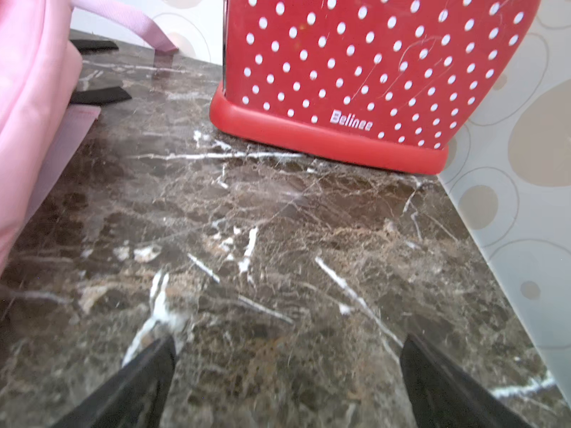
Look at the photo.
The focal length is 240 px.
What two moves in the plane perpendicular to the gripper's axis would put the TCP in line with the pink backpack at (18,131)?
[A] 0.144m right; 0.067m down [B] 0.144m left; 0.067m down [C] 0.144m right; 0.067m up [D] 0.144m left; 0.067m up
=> D
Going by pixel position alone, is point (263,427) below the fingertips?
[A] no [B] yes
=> B
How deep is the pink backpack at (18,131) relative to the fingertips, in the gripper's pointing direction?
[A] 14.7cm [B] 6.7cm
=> B
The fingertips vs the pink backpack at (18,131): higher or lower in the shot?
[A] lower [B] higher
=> A
